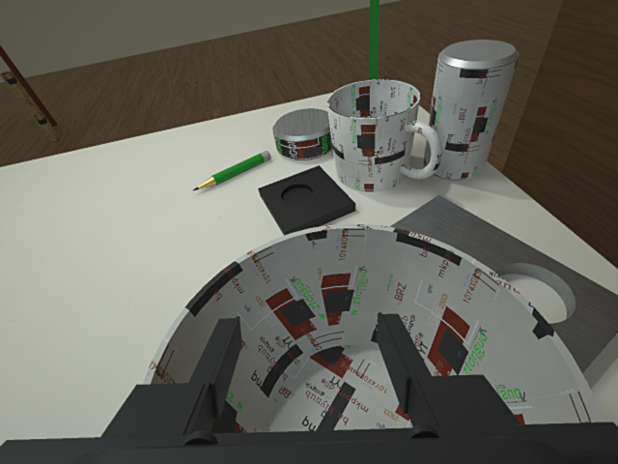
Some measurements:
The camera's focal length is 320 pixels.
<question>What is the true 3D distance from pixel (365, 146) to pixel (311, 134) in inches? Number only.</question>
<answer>4.0</answer>
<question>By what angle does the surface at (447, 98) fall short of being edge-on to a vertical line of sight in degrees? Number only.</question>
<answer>0</answer>
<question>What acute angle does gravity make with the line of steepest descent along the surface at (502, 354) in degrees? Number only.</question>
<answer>20</answer>
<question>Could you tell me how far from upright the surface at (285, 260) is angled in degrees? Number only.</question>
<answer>16</answer>
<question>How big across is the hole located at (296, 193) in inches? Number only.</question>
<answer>1.4</answer>
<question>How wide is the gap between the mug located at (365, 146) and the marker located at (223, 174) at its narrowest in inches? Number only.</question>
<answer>3.6</answer>
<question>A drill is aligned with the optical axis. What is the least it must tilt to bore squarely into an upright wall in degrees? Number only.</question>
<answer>45</answer>
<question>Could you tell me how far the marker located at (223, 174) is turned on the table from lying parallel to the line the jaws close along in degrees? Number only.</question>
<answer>34</answer>
